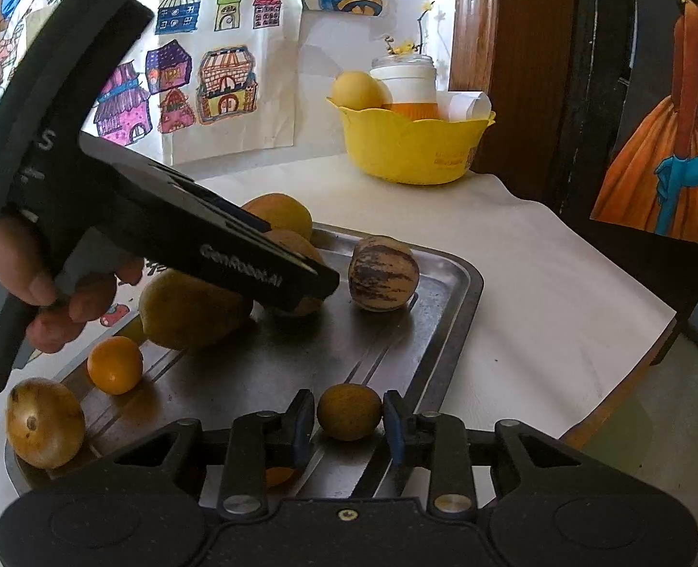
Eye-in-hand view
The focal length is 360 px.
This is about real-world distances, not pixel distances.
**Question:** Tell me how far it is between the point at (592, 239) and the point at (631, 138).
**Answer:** 25.4 cm

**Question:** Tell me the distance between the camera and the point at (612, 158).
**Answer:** 55.5 cm

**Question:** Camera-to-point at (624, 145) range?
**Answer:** 53.5 cm

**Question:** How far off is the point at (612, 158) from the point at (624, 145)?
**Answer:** 4.3 cm

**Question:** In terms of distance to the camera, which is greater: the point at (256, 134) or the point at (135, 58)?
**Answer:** the point at (256, 134)

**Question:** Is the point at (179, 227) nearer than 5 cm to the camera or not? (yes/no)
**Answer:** no

